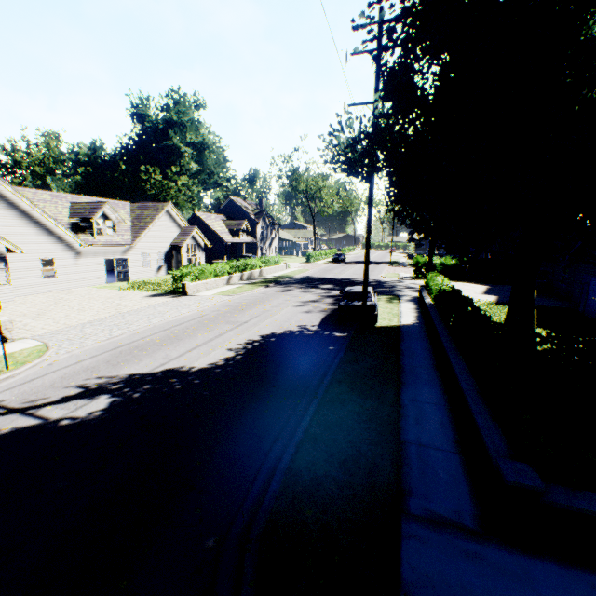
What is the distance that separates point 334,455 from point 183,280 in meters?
19.1

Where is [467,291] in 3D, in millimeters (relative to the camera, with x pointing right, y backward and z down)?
(14089, -24703, -502)

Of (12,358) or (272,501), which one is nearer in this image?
(272,501)

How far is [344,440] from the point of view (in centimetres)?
607

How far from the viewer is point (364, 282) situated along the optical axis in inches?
486

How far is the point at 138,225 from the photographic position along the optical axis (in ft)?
98.4

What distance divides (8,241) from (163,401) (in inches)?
726

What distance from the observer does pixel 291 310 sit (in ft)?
57.2

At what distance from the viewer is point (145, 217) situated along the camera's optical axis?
3084 centimetres

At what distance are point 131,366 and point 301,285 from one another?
18.5 m

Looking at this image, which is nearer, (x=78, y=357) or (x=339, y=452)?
(x=339, y=452)

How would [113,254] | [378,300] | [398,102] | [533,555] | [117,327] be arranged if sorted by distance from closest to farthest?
[533,555] → [398,102] → [117,327] → [378,300] → [113,254]

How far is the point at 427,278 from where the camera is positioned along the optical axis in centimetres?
2008

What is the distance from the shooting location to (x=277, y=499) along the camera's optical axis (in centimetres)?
469

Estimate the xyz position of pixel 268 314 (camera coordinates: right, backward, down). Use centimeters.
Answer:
(-162, -1648, 90)

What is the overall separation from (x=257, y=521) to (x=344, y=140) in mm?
12191

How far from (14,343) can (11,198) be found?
45.5 ft

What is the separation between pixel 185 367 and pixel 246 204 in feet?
169

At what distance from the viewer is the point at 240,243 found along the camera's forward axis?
47.0m

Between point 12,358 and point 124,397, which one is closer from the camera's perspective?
point 124,397

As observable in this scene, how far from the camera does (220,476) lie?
527 centimetres

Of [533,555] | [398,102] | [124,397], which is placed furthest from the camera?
[398,102]

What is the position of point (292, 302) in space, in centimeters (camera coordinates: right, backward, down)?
(-34, -1970, 28)
